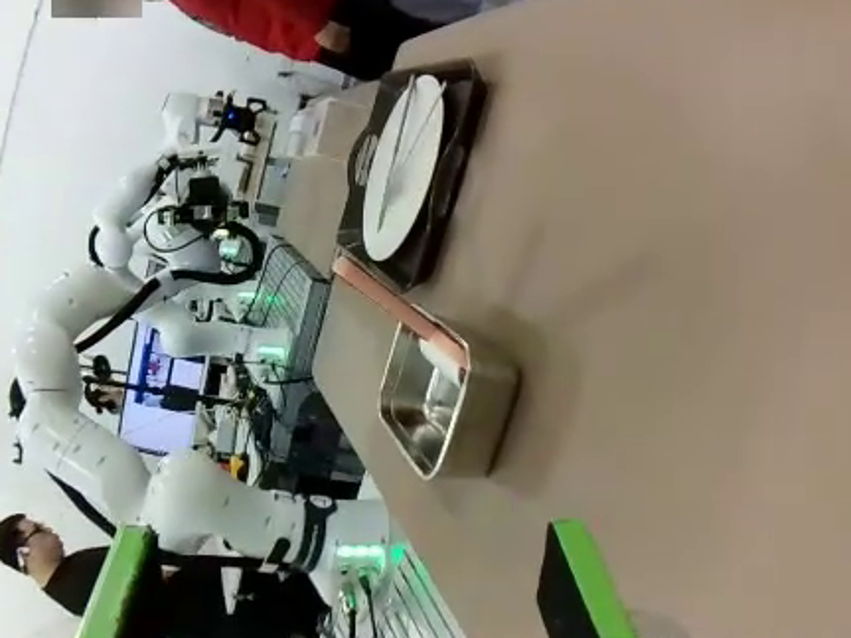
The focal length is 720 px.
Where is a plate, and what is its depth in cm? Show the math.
Position in the image: (399, 176)
Opposite edges: (376, 260), (429, 76)
Size in the image = sqrt((429 - 376)**2 + (260 - 76)**2) = 191 px
True size ~ 25.8 cm
Distance from the camera = focal length * true size / size in the image = 720 * 25.8 / 191 = 97.3 cm
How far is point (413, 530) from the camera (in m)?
0.74
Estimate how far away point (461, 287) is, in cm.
74.9
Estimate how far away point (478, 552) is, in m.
0.61
